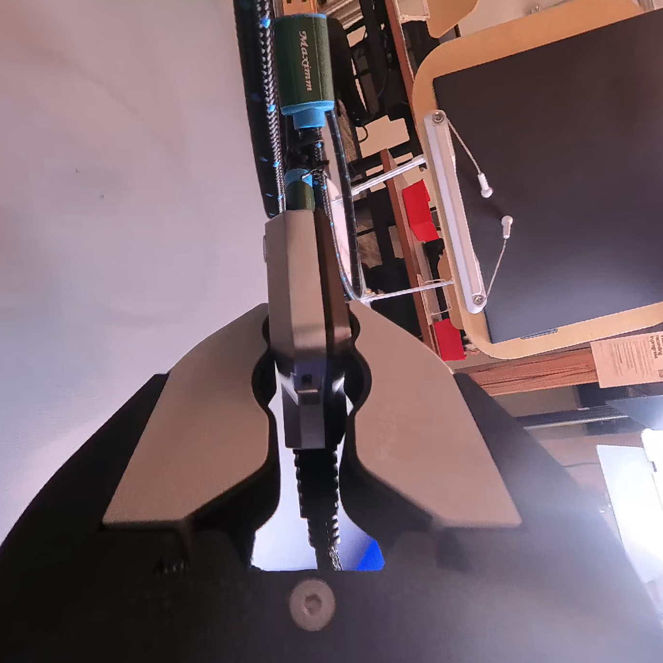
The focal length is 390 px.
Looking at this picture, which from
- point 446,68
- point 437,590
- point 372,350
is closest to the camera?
point 437,590

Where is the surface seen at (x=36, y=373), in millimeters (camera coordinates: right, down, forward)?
(-110, 16, 137)

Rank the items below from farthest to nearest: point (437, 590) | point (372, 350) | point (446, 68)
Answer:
1. point (446, 68)
2. point (372, 350)
3. point (437, 590)

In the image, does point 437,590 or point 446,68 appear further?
point 446,68

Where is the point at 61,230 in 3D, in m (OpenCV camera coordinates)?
(-0.115, -0.042, 0.159)

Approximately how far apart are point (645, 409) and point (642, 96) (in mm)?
373

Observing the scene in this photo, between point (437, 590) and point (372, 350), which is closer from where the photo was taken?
point (437, 590)

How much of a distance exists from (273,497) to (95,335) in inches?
5.17

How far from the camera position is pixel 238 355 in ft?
0.327

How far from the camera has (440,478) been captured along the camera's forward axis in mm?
71

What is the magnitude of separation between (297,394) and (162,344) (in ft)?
0.436

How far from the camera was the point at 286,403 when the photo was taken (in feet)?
0.327

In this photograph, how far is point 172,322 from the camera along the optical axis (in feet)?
0.686

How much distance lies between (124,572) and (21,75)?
202 mm

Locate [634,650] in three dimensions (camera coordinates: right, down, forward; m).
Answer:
(0.038, 0.040, 0.051)

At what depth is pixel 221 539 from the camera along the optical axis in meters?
0.059

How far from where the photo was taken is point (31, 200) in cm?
14.9

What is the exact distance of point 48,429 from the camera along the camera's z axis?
137 millimetres

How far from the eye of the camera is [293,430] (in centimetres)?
10.0

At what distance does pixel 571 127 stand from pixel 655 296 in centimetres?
20.0

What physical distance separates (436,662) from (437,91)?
470 millimetres

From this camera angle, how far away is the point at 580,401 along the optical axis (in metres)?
3.306
